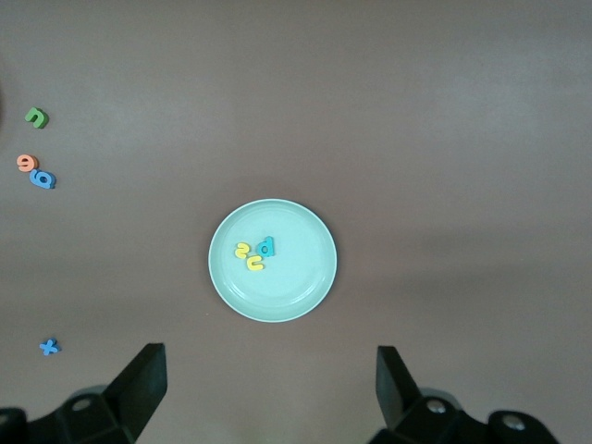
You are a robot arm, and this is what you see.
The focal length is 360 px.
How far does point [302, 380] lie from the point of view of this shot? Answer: about 62.0 cm
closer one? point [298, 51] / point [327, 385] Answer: point [298, 51]
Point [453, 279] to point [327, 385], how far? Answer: about 28.1 cm
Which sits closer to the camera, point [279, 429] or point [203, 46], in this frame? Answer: point [203, 46]
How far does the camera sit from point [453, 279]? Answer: about 59.0 cm
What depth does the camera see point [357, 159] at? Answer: about 55.4 cm
